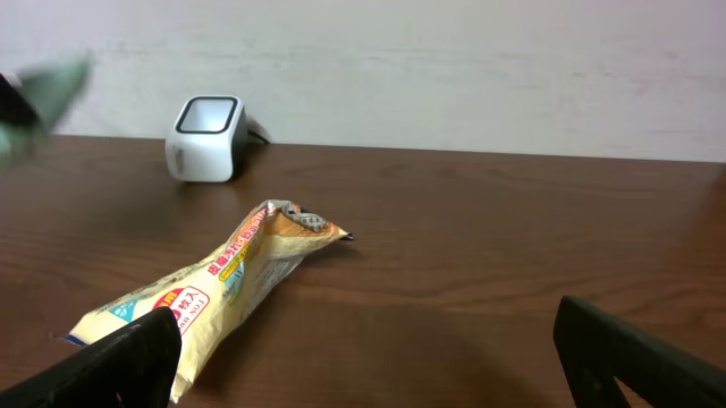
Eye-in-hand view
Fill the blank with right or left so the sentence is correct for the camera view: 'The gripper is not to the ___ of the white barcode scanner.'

left

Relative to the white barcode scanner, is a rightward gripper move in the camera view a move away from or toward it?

away from

